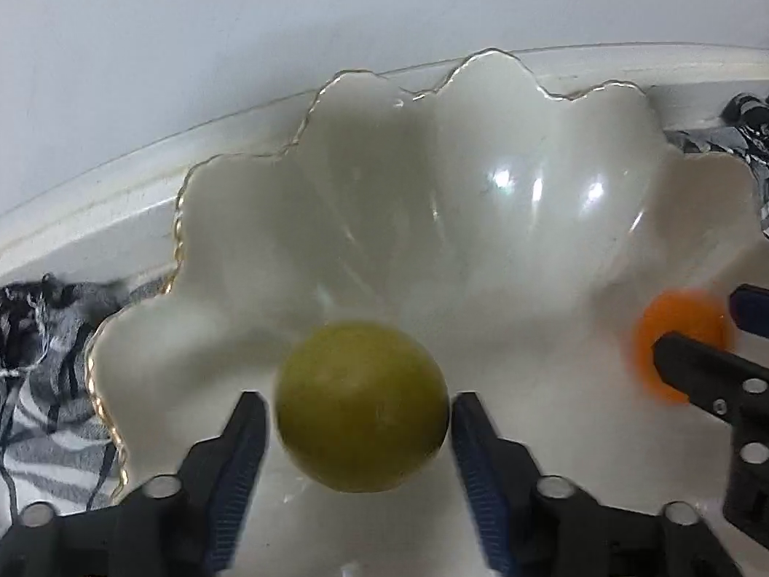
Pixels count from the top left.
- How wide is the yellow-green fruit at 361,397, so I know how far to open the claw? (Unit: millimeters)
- approximately 41 mm
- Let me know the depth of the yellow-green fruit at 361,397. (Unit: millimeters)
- approximately 93 mm
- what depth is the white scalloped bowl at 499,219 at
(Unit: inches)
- approximately 7.2 in
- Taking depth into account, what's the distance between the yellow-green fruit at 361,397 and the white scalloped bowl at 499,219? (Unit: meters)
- approximately 0.120 m
